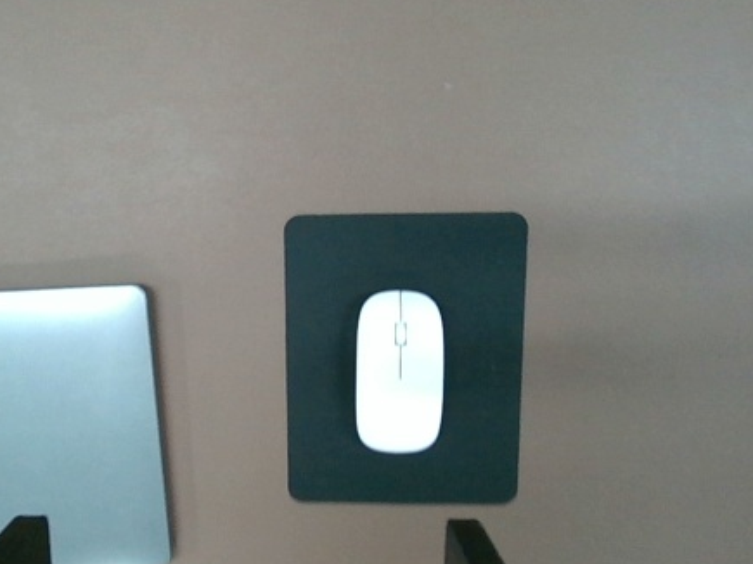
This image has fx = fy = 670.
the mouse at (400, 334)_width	5.7 cm
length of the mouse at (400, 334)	11.3 cm
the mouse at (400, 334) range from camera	44.3 cm
